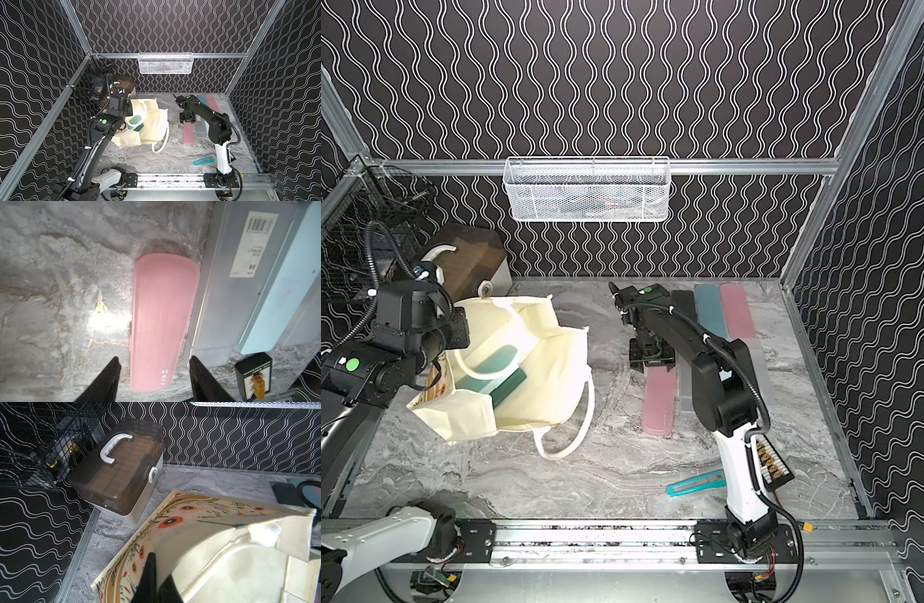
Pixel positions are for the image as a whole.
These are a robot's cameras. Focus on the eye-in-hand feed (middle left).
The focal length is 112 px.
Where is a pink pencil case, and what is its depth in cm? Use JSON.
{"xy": [163, 314], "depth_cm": 13.3}
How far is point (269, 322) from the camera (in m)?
0.167
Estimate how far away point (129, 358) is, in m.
0.182
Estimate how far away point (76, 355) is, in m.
0.161
